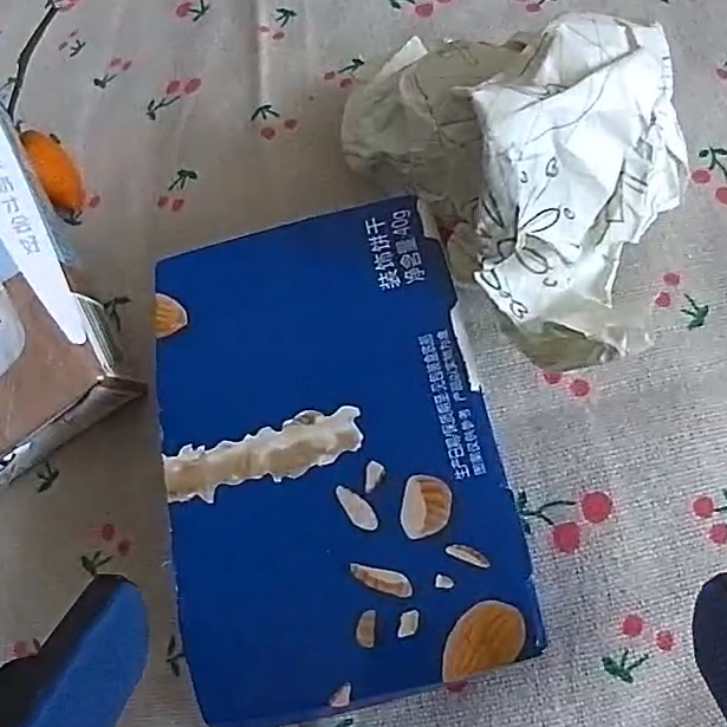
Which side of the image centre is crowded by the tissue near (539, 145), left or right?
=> right
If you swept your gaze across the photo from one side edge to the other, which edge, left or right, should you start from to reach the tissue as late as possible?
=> left
